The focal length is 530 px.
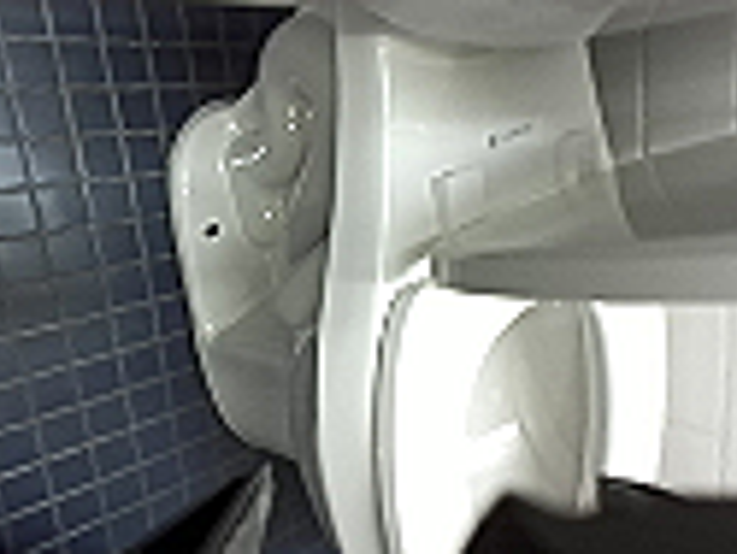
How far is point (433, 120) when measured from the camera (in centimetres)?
37.2

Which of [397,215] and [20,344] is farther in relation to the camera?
[20,344]

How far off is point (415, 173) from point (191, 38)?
467 mm

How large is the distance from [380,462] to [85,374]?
1.378ft

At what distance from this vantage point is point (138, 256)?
64.1cm

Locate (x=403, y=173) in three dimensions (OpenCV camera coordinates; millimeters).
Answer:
(23, -69, 359)

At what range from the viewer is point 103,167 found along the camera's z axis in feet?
1.997

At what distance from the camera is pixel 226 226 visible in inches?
27.84

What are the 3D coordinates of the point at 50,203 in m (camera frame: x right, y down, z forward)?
(-0.360, -0.084, 0.572)

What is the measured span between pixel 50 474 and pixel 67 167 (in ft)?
1.176

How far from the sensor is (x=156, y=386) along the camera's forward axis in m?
0.665

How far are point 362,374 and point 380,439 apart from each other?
4.9 centimetres

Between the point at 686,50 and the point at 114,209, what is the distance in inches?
25.60

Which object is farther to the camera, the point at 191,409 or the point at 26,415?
the point at 191,409

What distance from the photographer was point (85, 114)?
594mm

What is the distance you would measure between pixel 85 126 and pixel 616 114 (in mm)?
608

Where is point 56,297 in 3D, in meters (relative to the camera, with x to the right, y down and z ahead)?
(-0.359, 0.024, 0.580)

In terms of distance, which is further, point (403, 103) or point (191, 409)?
point (191, 409)

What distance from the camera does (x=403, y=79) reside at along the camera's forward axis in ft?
1.156

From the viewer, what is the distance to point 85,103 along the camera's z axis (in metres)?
0.593

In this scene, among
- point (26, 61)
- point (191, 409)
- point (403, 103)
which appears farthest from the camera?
point (191, 409)

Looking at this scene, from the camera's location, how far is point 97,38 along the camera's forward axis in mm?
599

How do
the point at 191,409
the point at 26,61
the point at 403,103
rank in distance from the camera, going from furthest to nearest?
the point at 191,409
the point at 26,61
the point at 403,103
